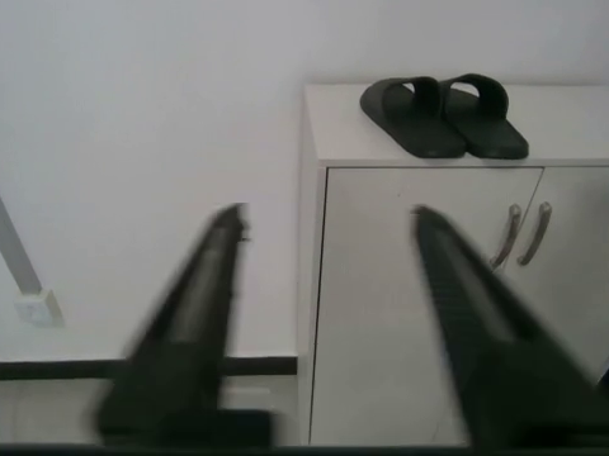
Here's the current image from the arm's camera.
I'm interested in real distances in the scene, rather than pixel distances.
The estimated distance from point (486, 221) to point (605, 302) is 9 inches.
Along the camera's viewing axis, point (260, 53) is 21 inches out.
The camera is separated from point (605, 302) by 20 inches.
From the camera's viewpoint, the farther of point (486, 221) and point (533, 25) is point (533, 25).
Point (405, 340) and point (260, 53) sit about 16 inches from each other.
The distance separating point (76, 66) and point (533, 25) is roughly 24 inches.
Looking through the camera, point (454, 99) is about 17 inches away.
